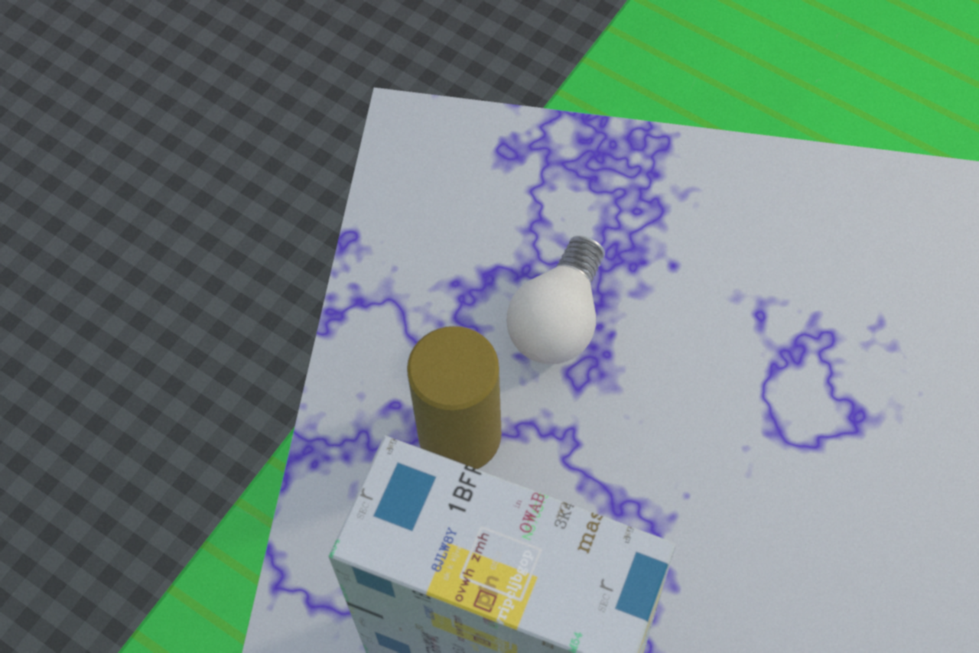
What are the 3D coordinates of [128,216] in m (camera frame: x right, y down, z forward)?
(-0.403, -0.122, 1.673)

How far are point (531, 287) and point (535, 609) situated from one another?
0.217 metres

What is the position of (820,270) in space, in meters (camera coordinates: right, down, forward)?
(0.146, -0.025, 0.664)

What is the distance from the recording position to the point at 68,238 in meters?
1.662

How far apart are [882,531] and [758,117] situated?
0.671 ft

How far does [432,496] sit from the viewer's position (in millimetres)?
446

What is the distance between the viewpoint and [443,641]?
478mm

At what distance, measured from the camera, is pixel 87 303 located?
1.626 metres

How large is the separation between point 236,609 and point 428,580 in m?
0.191

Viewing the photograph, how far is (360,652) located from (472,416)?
10.7 centimetres

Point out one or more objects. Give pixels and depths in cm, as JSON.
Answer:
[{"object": "bulb", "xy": [557, 307], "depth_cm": 61.7}]

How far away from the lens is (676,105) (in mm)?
704

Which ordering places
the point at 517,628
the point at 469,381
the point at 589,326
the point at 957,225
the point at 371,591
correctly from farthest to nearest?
the point at 957,225 → the point at 589,326 → the point at 469,381 → the point at 371,591 → the point at 517,628

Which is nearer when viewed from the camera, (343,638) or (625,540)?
(625,540)

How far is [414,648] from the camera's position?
505mm

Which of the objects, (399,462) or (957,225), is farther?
(957,225)

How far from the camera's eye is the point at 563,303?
0.618 metres

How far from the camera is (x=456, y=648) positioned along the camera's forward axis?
1.574ft
